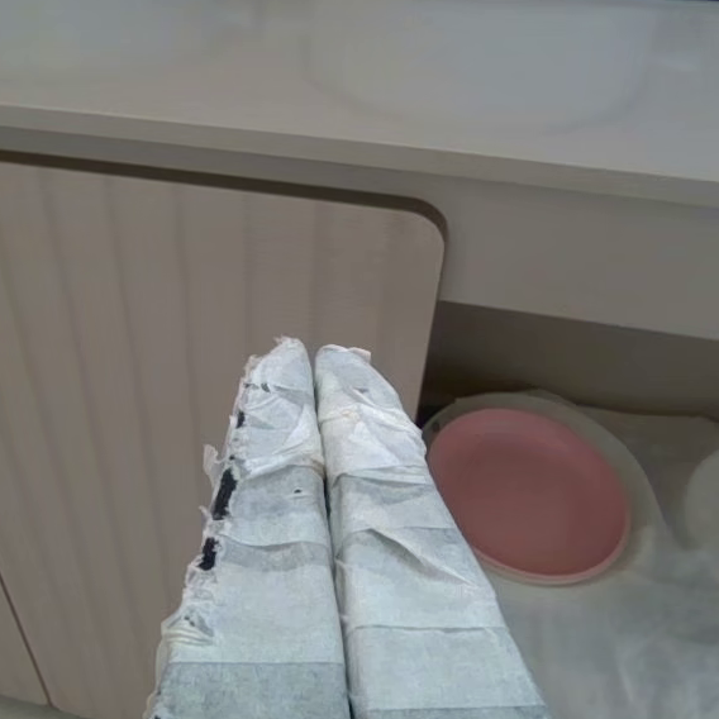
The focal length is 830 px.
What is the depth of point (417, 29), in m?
0.566
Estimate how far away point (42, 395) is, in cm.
65.7
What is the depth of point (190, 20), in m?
0.586
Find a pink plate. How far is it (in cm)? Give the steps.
Pixel: (531, 487)
Edges: (486, 410), (583, 580)
Size in pixels = sqrt((583 - 486)**2 + (580 - 410)**2) = 196 px
Actual size ~ 20.0 cm
Distance = focal length * actual size / size in pixels = 830 * 20.0 / 196 = 84.7 cm
